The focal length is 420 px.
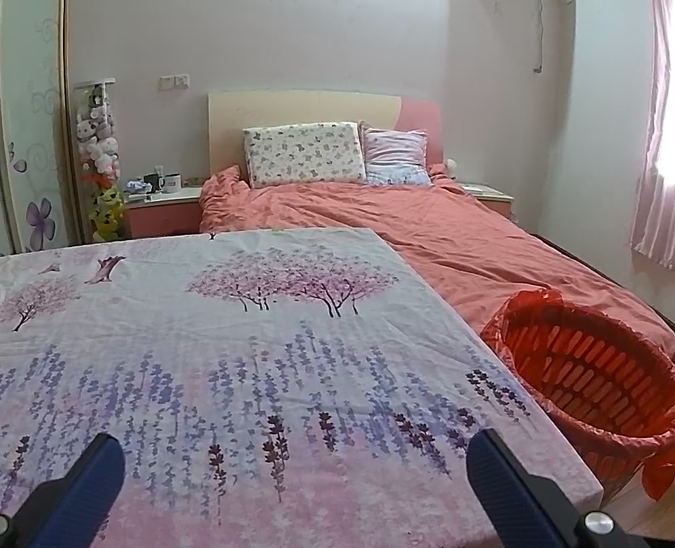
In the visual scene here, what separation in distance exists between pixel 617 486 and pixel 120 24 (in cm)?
279.1

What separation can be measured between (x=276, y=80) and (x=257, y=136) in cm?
43.1

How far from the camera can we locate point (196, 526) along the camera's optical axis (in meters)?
0.196

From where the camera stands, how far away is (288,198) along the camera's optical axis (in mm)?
1948

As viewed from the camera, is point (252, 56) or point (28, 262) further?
point (252, 56)

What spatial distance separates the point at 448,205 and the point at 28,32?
231.3 centimetres

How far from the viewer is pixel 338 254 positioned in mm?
608

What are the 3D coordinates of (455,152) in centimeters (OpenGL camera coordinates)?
(84.0, 87.7, -280.9)

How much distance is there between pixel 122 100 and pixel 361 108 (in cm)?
143.9

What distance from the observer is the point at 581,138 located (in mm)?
2695

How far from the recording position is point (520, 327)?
0.506 metres

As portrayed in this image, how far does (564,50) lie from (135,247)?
347.2cm

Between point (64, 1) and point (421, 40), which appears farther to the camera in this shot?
point (421, 40)

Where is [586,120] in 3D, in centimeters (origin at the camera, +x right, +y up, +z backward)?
(189.8, 121.3, -261.0)

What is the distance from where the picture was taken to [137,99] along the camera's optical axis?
83.27 inches

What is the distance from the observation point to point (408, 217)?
1832 mm

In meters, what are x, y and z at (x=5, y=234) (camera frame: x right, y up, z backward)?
(-1.405, 0.222, -1.367)

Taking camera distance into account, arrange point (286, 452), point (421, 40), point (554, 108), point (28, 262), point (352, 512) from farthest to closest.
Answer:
1. point (554, 108)
2. point (421, 40)
3. point (28, 262)
4. point (286, 452)
5. point (352, 512)

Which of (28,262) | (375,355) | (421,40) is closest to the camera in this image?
(375,355)

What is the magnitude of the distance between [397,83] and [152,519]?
108.65 inches

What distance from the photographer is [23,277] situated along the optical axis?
494 millimetres

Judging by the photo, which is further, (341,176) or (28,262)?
(341,176)

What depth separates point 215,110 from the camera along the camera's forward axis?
2.219 metres
